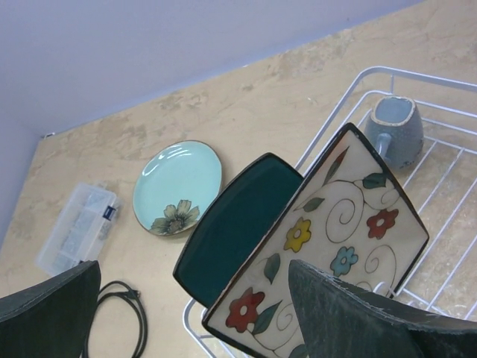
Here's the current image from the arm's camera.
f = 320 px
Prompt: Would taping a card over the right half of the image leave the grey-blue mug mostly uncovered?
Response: No

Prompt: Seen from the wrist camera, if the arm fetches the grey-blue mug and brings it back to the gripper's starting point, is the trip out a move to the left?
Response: No

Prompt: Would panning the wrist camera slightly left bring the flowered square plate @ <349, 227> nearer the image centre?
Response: No

